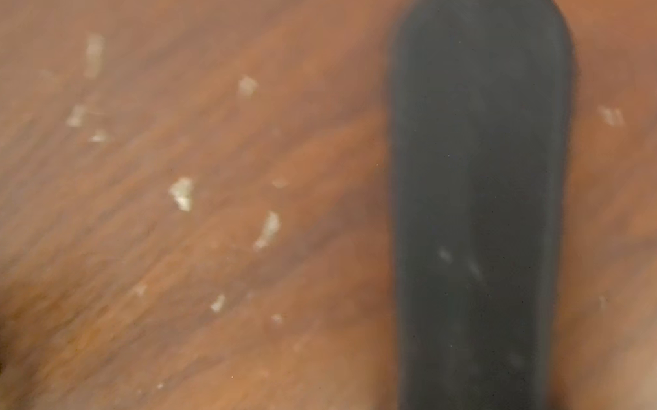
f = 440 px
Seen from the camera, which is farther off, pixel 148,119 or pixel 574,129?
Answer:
pixel 148,119
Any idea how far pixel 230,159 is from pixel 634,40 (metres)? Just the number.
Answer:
0.087
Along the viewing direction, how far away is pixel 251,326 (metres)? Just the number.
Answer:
0.107
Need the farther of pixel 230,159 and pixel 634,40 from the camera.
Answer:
pixel 230,159
